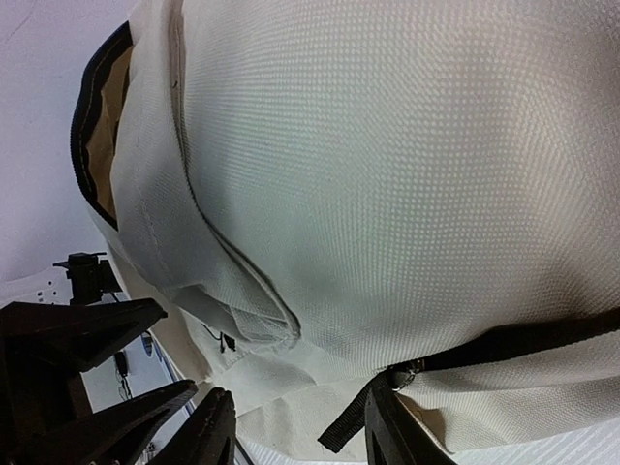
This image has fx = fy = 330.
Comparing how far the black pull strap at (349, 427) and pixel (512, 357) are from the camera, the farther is the black pull strap at (349, 427).
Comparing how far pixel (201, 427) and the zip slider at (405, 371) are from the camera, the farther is the zip slider at (405, 371).
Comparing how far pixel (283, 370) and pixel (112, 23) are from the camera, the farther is pixel (112, 23).
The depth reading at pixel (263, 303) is 10.8 centimetres.
